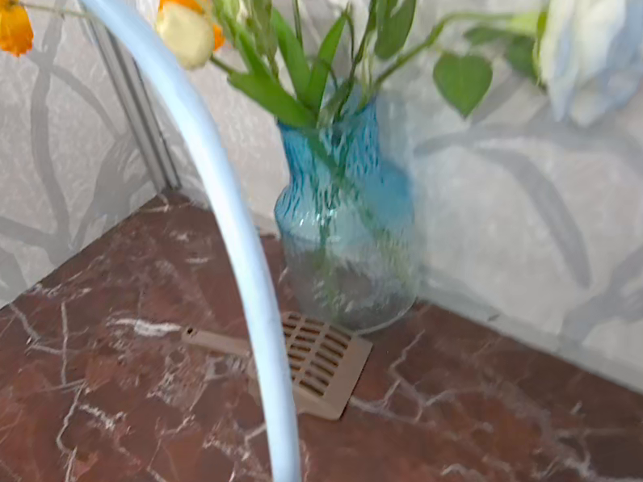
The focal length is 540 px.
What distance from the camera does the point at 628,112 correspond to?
38.9 centimetres

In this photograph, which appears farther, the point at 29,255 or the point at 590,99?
the point at 29,255

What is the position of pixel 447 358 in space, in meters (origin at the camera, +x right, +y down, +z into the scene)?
(0.106, 0.097, 0.494)

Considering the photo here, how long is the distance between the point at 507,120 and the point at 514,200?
0.065m

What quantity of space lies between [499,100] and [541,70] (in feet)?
0.391

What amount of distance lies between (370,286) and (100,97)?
486 mm

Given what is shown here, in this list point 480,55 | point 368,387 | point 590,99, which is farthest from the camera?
point 368,387

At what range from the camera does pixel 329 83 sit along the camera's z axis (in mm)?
488

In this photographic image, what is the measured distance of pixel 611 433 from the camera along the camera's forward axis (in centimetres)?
42.1

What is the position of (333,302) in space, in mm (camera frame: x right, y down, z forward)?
(7, 56, 521)

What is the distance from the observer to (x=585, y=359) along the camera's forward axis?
48.0 cm

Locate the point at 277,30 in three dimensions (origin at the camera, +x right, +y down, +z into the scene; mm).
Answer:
(-40, -159, 455)

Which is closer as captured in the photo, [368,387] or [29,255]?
[368,387]

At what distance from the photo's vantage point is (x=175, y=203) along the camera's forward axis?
77.8 centimetres

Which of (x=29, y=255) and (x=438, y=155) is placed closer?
(x=438, y=155)

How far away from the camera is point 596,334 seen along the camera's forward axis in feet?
1.611

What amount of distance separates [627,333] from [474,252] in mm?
130

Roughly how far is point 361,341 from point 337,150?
6.63 inches

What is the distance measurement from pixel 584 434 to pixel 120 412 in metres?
0.393

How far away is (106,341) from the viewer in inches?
22.89

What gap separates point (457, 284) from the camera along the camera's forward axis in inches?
22.05

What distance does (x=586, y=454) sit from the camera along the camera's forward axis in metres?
0.412

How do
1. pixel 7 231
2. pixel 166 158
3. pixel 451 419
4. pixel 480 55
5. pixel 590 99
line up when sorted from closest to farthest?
pixel 590 99, pixel 480 55, pixel 451 419, pixel 7 231, pixel 166 158
